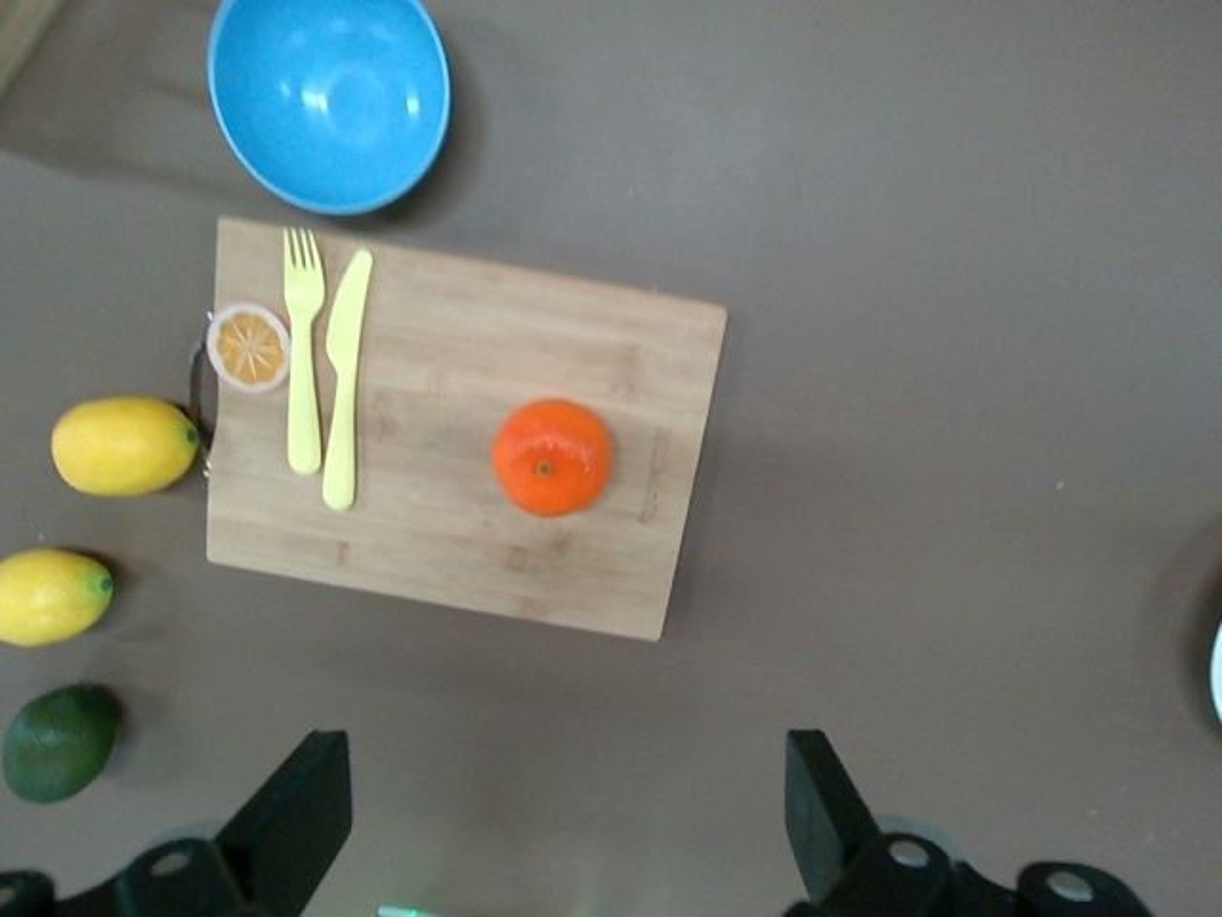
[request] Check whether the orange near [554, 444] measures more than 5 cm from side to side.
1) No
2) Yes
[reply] 2) Yes
